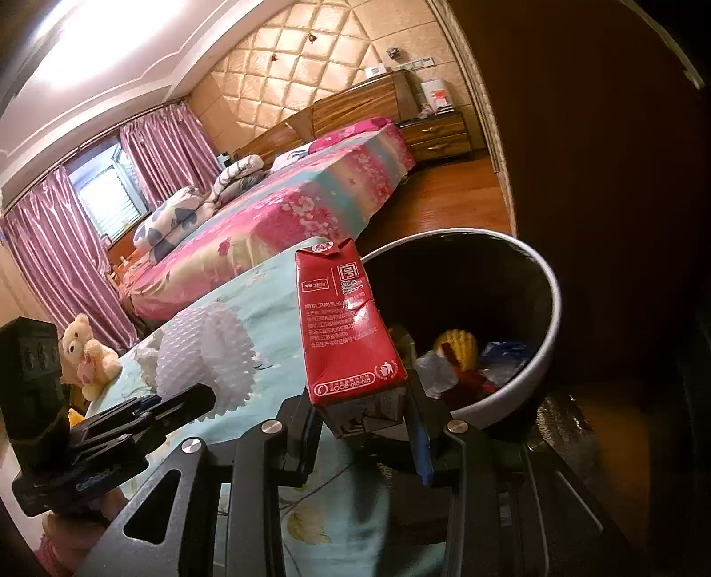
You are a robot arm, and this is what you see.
1. Is the red carton @ (356, 375) less wide than 0.6 inches? Answer in JSON.
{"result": false}
2. With respect to the red carton @ (356, 375), where is the bin @ (480, 281) in depth from the camera: farther or closer? Answer in JSON.
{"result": "farther"}
3. Horizontally speaking, does the bin @ (480, 281) need to move left or right to be in the middle of the image? Answer in JSON.
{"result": "left"}
4. Is the red carton @ (356, 375) positioned on the right or on the left of the bin @ (480, 281), as seen in the image? Answer in JSON.
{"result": "left"}
